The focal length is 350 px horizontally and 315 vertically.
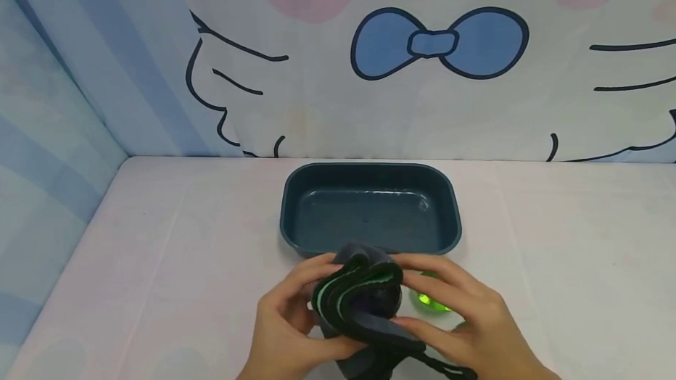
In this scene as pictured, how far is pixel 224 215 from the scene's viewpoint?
567mm

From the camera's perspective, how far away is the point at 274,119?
55.9 centimetres

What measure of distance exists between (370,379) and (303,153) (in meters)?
0.413

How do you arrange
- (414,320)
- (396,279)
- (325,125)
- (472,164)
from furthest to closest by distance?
(472,164), (325,125), (414,320), (396,279)

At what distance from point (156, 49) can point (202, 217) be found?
0.283 metres

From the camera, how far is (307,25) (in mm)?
417

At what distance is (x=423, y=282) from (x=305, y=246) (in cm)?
25.6

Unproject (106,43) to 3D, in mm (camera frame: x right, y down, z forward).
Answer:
(-292, -204, 422)

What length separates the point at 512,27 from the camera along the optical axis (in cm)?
43.1

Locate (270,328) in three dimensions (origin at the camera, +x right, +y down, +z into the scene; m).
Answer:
(-0.059, 0.132, 0.307)

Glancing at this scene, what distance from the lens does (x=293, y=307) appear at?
1.121 feet

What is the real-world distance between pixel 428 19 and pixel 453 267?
0.332m

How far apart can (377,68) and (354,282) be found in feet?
1.106

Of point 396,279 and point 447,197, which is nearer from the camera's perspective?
point 396,279

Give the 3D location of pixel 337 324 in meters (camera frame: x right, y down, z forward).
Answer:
(-0.001, 0.110, 0.265)

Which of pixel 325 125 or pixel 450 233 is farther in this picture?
pixel 325 125

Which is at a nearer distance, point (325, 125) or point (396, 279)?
point (396, 279)

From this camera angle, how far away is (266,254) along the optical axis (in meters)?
0.526

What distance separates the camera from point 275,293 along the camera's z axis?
1.026ft

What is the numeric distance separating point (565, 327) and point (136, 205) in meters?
0.655

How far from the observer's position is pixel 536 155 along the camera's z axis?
619 mm

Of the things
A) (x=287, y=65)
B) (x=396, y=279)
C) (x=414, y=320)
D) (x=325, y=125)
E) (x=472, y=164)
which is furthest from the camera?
(x=472, y=164)

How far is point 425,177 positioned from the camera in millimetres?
541
